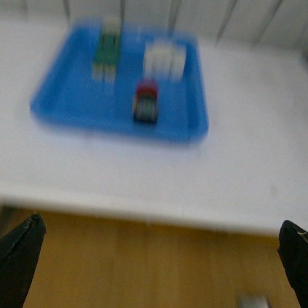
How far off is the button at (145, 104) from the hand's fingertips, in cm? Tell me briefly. About 35.1 cm straight-line.
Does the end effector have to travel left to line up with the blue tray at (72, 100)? yes
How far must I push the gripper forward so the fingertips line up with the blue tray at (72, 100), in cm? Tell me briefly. About 39.0 cm, forward only.
